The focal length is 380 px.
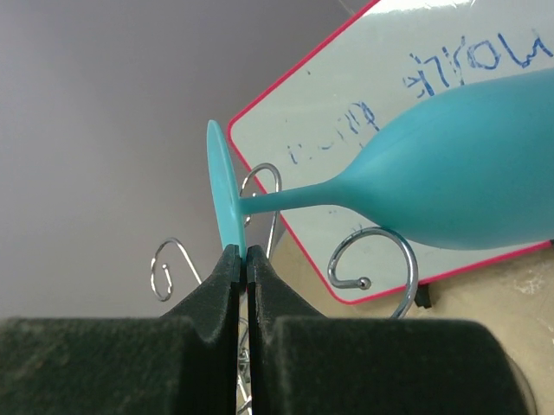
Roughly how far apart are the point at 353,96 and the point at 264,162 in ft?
0.462

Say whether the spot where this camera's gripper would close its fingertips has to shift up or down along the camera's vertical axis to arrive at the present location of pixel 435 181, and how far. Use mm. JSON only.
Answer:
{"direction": "up", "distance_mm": 28}

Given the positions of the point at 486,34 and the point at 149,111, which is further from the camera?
the point at 149,111

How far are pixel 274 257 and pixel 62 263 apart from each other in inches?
14.31

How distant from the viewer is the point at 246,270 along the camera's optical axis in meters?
0.118

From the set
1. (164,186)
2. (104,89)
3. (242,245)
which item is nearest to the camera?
(242,245)

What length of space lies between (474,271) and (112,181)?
51.1 cm

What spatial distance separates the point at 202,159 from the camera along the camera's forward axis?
0.629 metres

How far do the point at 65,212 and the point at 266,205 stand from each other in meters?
0.497

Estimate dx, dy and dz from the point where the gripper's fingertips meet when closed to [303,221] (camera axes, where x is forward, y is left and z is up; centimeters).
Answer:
(35.4, -4.7, -0.1)

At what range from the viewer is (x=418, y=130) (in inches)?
6.34

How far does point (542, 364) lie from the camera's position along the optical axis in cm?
38.2

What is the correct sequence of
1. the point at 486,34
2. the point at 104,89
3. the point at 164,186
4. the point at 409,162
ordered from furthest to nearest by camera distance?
the point at 164,186, the point at 104,89, the point at 486,34, the point at 409,162

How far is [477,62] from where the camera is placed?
0.356 m

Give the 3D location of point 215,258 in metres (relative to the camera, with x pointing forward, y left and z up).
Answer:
(0.708, 0.118, -0.098)

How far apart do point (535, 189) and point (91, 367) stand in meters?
0.171

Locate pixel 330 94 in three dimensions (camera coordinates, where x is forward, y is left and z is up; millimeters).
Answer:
(423, -58, 125)

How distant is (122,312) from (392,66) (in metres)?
0.570

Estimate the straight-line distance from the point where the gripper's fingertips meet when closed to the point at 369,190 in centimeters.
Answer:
6.0

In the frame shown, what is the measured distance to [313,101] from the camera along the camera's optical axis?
0.433 m

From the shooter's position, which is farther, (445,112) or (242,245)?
(445,112)

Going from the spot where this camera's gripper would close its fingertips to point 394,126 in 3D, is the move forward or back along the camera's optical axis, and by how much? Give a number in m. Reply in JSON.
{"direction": "forward", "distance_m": 0.021}

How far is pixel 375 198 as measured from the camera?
0.164 m

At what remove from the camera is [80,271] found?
1.899ft

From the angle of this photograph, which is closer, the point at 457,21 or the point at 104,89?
the point at 457,21

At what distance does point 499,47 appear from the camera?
34.5 centimetres

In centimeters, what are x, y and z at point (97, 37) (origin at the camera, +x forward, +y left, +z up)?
(49.1, 24.4, 23.0)
